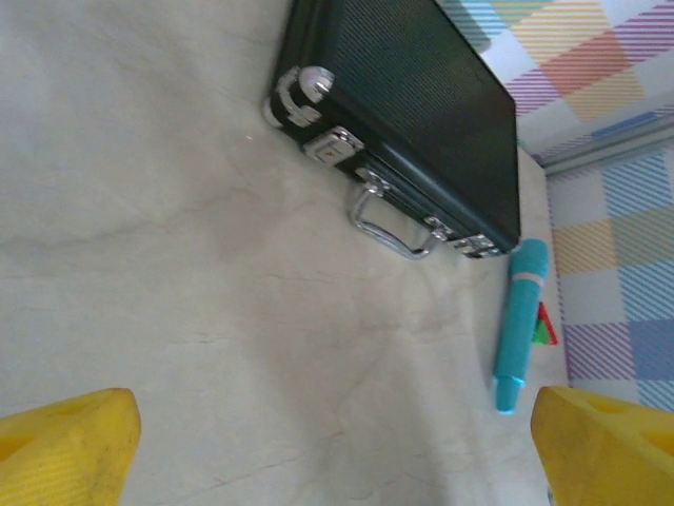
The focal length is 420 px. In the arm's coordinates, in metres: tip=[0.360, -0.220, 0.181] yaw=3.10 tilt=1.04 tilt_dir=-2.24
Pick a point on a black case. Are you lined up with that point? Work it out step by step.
Black case: pixel (382, 92)
Where the gripper would land if it went straight down: (101, 400)
Offset right in the image ~ 0.132 m
Offset up in the image ~ 0.211 m
Image right, in the arm's axes = (cos(yaw), sin(yaw)) = (cos(3.10), sin(3.10)) = (-0.999, 0.042)
Image up, in the arm's axes = (-sin(yaw), cos(yaw)) = (-0.042, -0.999)
Move = offset right * image right + offset up * image up = 0.132 * (-0.999, 0.042) + 0.211 * (-0.042, -0.999) = (-0.141, -0.205) m
Target = tip + move = (0.360, -0.220) + (-0.141, -0.205) = (0.219, -0.425) m
Distance to move = sqrt((-0.141)**2 + (-0.205)**2) = 0.249 m
Lined up (within 0.02 m)? 0.249 >= 0.02, so no
